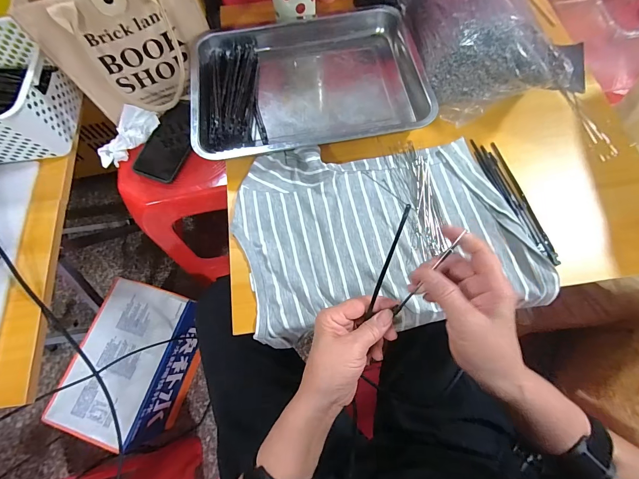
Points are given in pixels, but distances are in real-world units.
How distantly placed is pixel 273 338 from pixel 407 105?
1.281ft

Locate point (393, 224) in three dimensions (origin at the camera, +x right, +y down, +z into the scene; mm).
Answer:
(99, -20, 415)

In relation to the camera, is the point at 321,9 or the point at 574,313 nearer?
the point at 321,9

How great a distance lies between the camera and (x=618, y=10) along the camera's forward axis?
65.8 cm

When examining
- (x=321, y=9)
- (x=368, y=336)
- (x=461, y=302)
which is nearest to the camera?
(x=461, y=302)

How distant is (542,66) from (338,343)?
424 millimetres

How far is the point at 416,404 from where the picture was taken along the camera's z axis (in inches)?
17.66

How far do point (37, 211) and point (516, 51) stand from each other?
0.737 m

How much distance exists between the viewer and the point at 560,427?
0.846 feet

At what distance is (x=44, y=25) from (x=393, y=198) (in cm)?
51.6

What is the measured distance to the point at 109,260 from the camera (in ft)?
3.275

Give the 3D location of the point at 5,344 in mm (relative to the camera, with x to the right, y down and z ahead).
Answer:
(-441, 147, 442)

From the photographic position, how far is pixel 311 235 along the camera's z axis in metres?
0.415

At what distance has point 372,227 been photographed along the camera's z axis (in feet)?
1.368

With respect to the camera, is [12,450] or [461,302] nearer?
[461,302]

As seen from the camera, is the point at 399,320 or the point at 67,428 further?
the point at 67,428

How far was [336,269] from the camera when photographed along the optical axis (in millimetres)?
399

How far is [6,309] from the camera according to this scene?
45.1 cm

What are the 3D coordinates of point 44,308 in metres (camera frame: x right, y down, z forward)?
(-0.397, 0.100, 0.454)

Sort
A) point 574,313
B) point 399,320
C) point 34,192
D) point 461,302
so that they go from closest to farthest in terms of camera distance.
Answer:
point 461,302
point 399,320
point 34,192
point 574,313

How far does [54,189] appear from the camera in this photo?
1.682 feet

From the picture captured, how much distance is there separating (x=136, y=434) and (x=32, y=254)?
0.437 meters

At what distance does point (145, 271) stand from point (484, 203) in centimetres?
96.4
